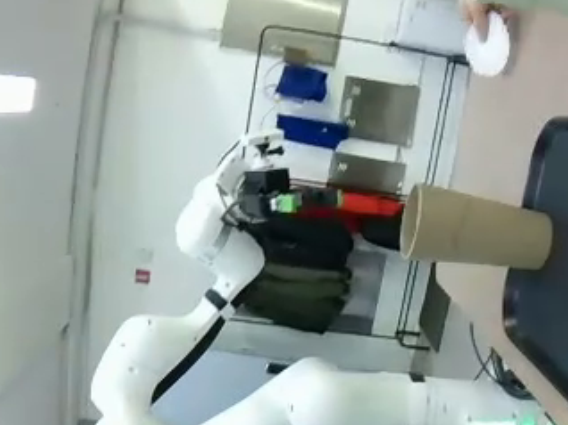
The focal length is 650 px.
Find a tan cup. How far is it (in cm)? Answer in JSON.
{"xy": [447, 225], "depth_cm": 66.4}
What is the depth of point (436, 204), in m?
0.661
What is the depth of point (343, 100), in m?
4.236
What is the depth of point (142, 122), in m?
4.315
